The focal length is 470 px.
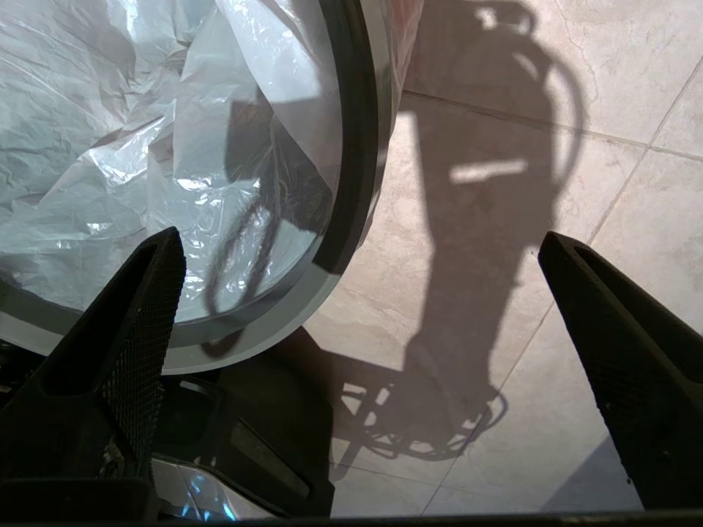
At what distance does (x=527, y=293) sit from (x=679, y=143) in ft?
0.660

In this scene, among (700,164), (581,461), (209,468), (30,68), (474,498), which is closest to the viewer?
(30,68)

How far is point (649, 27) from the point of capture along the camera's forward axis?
1.224ft

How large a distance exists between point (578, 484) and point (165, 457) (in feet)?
2.153

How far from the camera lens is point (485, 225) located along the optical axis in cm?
49.2

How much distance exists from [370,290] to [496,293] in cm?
14.3

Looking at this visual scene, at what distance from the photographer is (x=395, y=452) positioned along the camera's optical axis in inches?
29.23

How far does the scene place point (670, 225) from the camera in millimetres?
470

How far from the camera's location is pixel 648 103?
406 mm

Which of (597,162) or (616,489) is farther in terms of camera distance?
(616,489)

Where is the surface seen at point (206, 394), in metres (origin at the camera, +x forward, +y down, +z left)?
(0.409, 0.116, 0.128)

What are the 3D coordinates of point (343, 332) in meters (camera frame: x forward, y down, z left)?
(0.601, 0.088, 0.011)

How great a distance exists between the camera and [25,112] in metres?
0.231

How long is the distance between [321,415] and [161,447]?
30.3 cm

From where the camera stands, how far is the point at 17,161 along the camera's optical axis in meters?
0.231

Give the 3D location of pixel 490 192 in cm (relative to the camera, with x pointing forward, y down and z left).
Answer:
(47.0, -6.9, -13.6)

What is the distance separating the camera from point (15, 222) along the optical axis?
231mm

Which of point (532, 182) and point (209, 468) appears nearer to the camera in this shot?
point (209, 468)

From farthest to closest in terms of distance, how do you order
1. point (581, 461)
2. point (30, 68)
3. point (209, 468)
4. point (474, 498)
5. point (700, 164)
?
point (474, 498) > point (581, 461) > point (700, 164) > point (209, 468) > point (30, 68)

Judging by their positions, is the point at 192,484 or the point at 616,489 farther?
the point at 616,489

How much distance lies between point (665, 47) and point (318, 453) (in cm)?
51.1

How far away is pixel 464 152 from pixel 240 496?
35.8 cm

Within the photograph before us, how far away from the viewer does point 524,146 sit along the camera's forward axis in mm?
439
